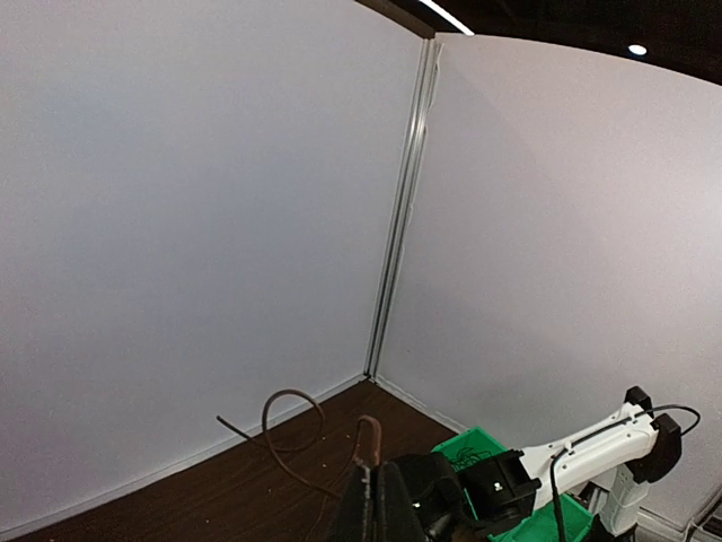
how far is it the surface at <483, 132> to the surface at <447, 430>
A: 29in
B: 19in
A
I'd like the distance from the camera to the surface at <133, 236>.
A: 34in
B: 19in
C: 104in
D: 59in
B
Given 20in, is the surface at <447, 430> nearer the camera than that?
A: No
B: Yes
A
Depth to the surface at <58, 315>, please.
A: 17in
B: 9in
A
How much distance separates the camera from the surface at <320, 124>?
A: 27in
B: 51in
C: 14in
A
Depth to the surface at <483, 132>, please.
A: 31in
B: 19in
A
